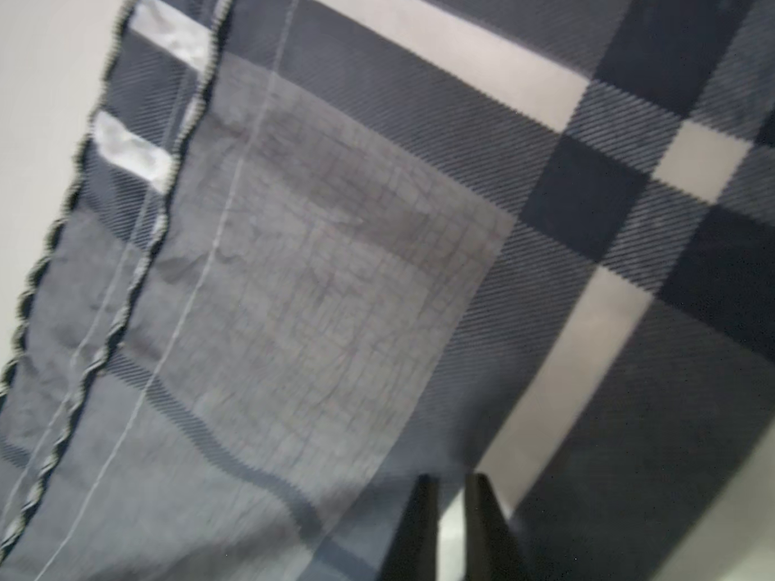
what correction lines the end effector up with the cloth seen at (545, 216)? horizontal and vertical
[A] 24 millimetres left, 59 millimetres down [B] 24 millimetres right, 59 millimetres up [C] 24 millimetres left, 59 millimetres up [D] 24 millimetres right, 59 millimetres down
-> [B] 24 millimetres right, 59 millimetres up
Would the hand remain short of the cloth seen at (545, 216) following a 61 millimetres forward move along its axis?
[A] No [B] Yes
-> [A] No
